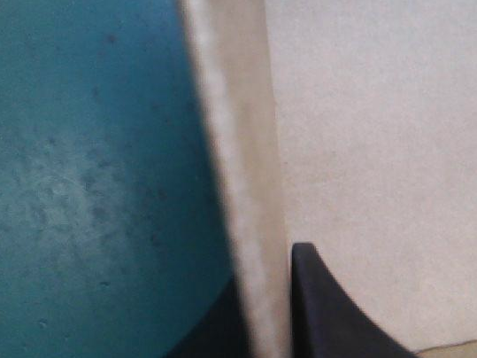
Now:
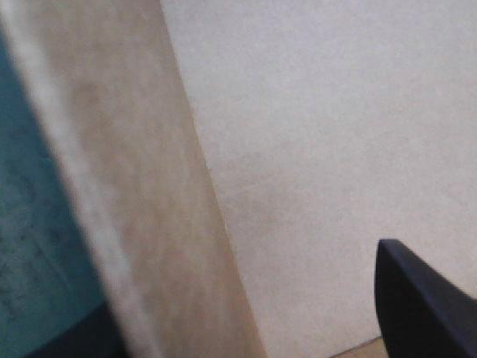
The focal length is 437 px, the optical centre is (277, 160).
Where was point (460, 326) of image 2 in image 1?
on the gripper
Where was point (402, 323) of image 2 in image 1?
on the gripper
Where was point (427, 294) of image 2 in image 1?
on the gripper
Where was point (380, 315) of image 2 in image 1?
on the gripper
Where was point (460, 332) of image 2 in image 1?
on the gripper
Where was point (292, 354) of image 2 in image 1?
hidden
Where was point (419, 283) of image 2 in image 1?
on the gripper
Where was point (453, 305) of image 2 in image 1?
on the gripper
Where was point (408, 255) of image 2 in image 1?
on the gripper
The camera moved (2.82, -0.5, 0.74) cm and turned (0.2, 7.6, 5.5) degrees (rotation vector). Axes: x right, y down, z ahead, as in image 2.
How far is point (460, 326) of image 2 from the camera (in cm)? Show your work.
In image 1: it moves with the camera, so can't triangulate
Estimated depth ≈ 7.6 cm
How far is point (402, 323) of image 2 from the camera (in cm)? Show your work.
In image 1: it moves with the camera, so can't triangulate
Estimated depth ≈ 9.8 cm
